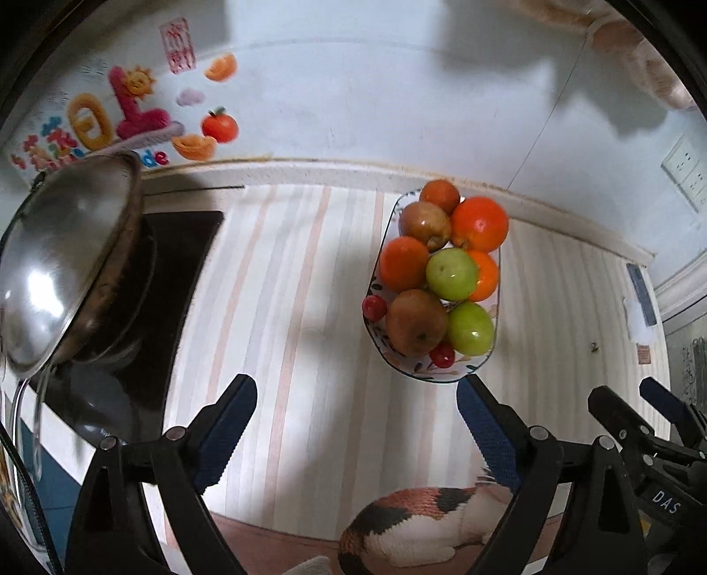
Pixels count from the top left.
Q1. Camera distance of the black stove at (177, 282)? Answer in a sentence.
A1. The image puts the black stove at (177, 282) at a depth of 318 millimetres.

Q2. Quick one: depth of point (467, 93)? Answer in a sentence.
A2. The camera is separated from point (467, 93) by 232 millimetres.

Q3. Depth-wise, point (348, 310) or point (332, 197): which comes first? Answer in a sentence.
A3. Weighing point (348, 310) against point (332, 197) for camera distance, the nearer is point (348, 310).

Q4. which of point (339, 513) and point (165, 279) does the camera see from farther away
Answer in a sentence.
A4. Depth comparison of point (339, 513) and point (165, 279): the farther is point (165, 279).

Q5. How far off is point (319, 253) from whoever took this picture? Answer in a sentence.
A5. The estimated depth of point (319, 253) from the camera is 348 millimetres.

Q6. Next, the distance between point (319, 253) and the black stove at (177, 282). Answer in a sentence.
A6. From point (319, 253) to the black stove at (177, 282) it is 206 millimetres.

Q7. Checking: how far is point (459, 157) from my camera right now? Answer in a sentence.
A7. The image puts point (459, 157) at a depth of 328 millimetres.

